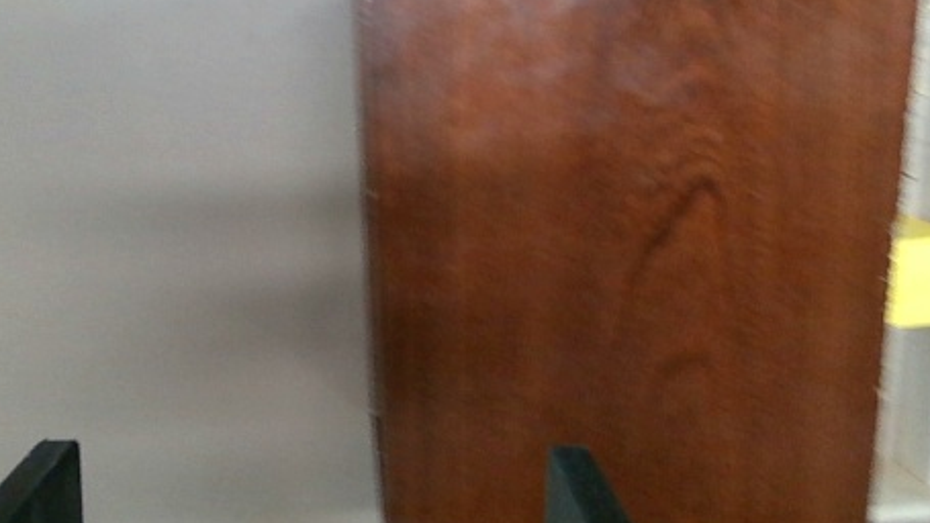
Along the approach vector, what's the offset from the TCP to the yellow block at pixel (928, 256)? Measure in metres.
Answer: 0.269
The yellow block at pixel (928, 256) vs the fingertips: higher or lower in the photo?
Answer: higher
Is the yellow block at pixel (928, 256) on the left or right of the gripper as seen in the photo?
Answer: right
